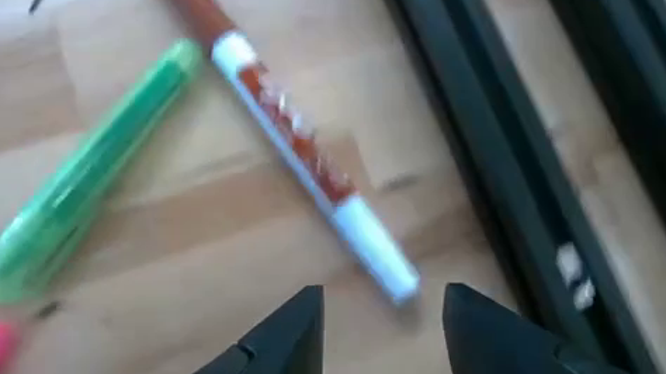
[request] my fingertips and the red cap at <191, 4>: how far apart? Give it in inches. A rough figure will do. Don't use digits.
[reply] four inches
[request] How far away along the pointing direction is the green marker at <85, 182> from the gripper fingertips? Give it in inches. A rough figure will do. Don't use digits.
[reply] one inch
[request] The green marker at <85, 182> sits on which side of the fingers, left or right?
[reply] left
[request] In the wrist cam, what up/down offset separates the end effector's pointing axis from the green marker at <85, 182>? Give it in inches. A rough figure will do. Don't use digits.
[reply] up: one inch
